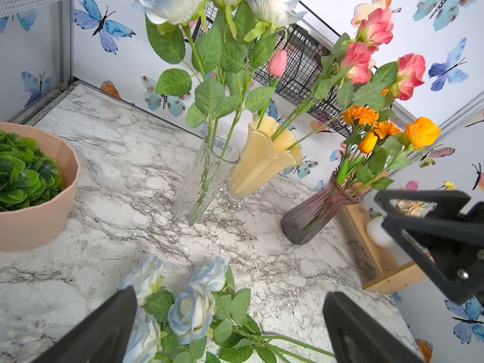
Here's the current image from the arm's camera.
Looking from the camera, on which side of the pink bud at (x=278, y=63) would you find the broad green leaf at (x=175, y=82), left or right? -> left
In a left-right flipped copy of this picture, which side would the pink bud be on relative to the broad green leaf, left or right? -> left
